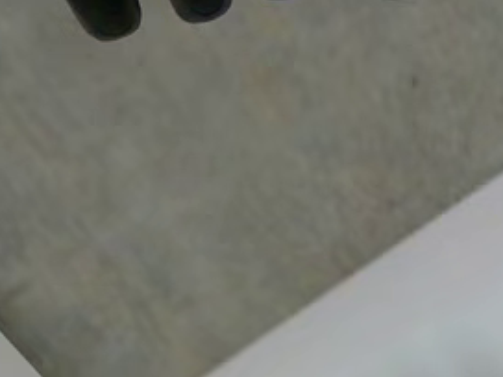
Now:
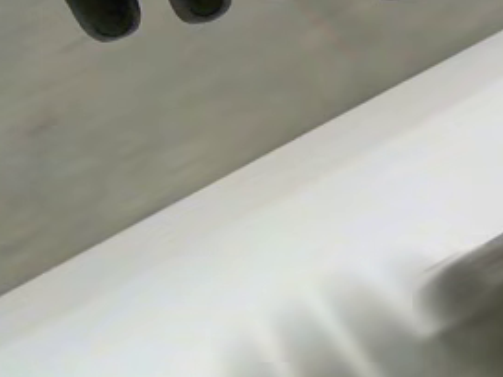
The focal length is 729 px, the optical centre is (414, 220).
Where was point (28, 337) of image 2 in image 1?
[476, 276]
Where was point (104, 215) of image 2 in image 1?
[473, 165]
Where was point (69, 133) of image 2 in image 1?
[440, 85]
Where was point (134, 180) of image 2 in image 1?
[499, 127]
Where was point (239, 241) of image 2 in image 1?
out of view
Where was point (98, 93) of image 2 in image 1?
[466, 42]
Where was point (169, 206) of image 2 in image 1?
out of view
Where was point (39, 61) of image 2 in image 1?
[413, 15]
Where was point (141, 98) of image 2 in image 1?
out of view
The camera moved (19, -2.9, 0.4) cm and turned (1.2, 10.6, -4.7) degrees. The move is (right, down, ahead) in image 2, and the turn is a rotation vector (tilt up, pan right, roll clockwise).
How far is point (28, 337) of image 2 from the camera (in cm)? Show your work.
In image 1: (476, 276)
Lens distortion: small
With the camera's turn undone = (476, 276) rotated by (-1.2, -10.6, 4.7) degrees = (335, 291)
Shift in x = 335 - 28 = 307 px
Pixels from centre = 335 - 414 = -79 px
Depth = (focal length · move right - pixels from centre · move ahead) / shift = (729 · 19 - (-79) · 0.4) / 307 = (13851 - (-31.6)) / 307 = 13882.6 / 307 = 45.2 cm
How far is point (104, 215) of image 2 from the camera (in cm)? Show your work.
In image 1: (473, 165)
Lens distortion: small
With the camera's turn undone = (473, 165) rotated by (-1.2, -10.6, 4.7) degrees = (342, 180)
Shift in x = 342 - 104 = 238 px
Pixels from centre = 342 - 414 = -72 px
Depth = (focal length · move right - pixels from centre · move ahead) / shift = (729 · 19 - (-72) · 0.4) / 238 = (13851 - (-28.8)) / 238 = 13879.8 / 238 = 58.3 cm
